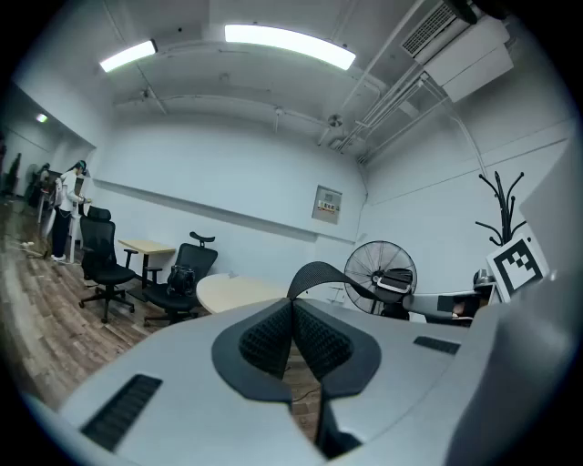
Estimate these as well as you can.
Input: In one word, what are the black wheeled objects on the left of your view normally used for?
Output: Sitting
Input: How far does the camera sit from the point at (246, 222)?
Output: 1.94 meters
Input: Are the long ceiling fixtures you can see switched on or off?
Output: Switched on
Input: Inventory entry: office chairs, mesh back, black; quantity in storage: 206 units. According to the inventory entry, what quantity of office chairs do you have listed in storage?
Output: The entry lists 206 units in storage.
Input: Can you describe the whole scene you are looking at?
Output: I see a white-walled room with a wood-look floor, exposed pipes on the ceiling, and black office chairs near some light-coloured tables. A large round fan stands by the far wall, and a black-and-white square marker is on the right. A person in a white top is standing on the left, and my gripper is in the foreground.
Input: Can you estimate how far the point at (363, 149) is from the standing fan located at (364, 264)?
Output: 2.02 meters
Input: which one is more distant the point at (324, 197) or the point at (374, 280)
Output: the point at (324, 197)
